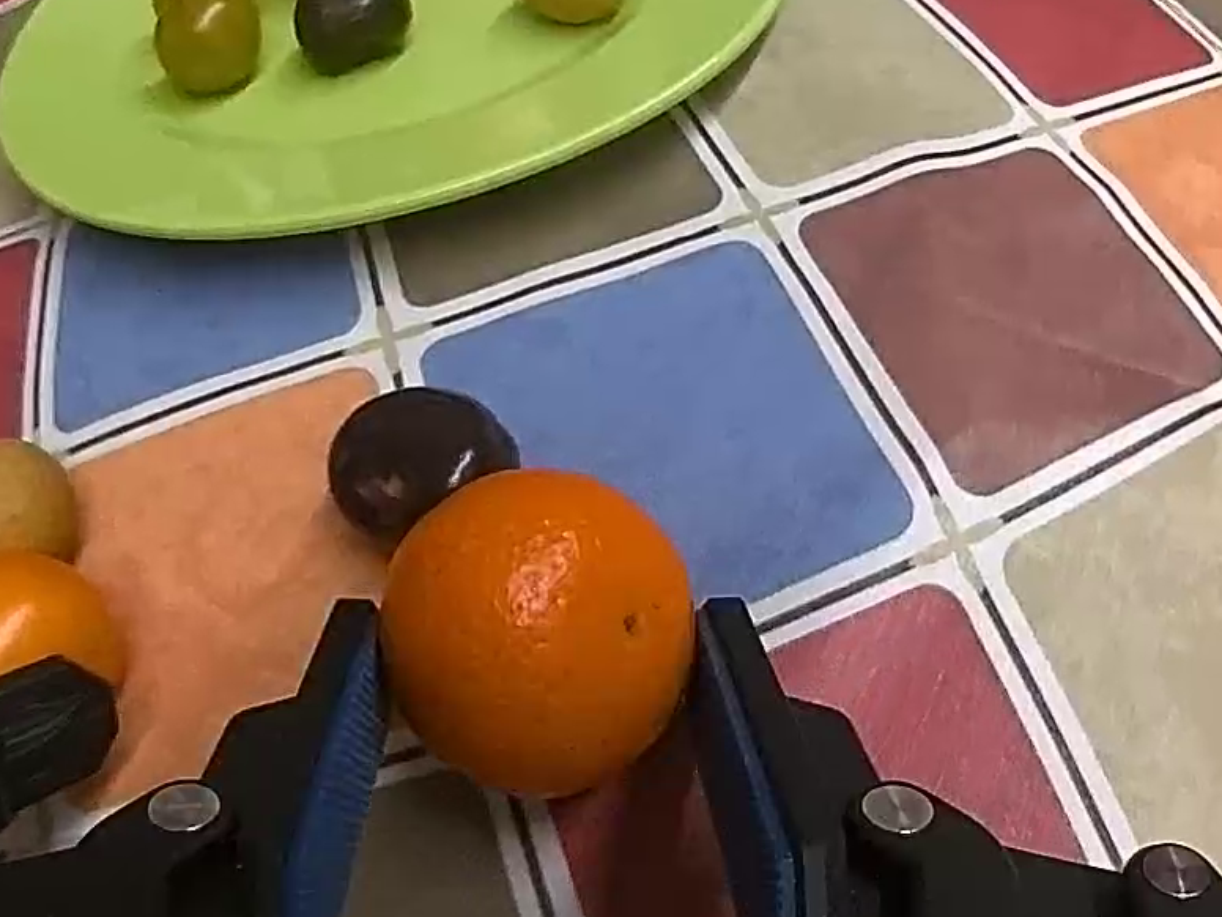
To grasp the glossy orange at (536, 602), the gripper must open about 3.7 centimeters.
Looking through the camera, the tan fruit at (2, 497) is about 14.4 centimeters away.
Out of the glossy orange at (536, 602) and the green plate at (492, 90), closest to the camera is the glossy orange.
